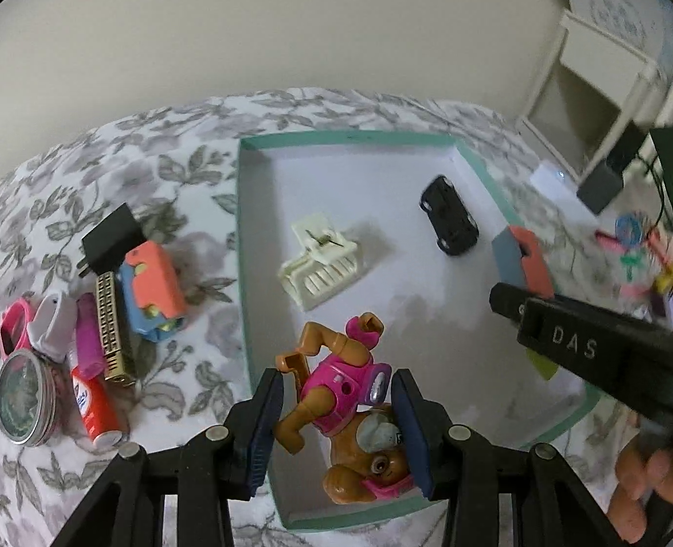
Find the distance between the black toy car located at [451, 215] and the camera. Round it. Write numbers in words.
twenty-two centimetres

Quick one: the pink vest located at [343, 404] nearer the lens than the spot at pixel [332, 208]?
yes

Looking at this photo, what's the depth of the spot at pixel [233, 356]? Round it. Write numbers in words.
seventeen centimetres

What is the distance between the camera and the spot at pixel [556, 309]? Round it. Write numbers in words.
nine centimetres

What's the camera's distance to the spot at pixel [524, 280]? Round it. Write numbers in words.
sixteen centimetres

